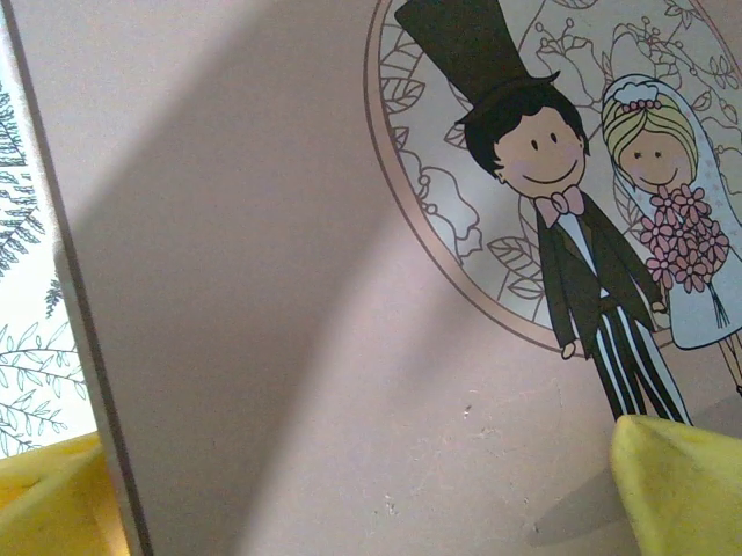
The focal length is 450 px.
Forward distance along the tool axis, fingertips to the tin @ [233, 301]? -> 7 millimeters
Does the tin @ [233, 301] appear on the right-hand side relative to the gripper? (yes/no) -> no
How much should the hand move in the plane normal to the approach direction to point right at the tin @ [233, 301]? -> left by 29 millimeters, up by 30 millimeters
